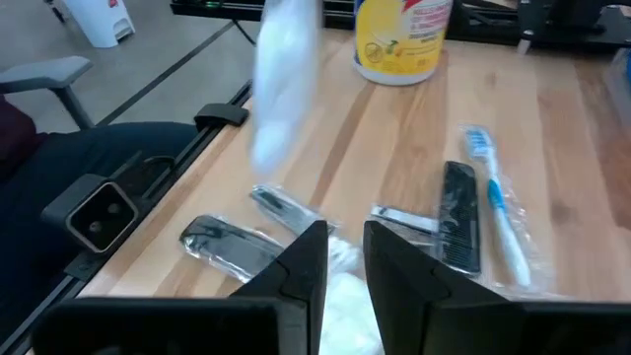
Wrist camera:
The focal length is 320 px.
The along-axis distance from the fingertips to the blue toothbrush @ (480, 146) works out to 0.19 m.
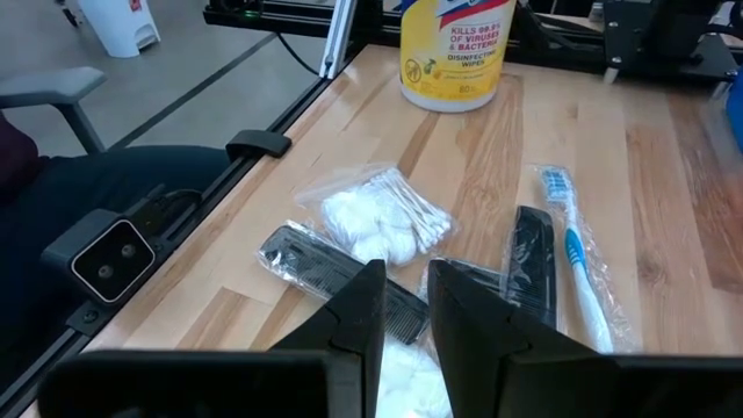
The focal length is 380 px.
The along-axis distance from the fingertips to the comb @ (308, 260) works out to 0.13 m.
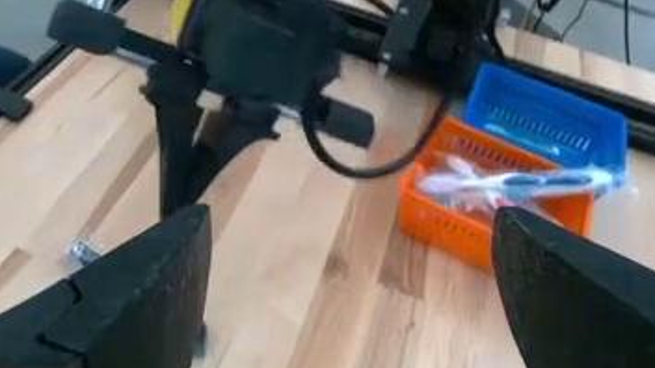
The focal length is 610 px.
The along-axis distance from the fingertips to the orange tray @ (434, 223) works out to 0.34 m.
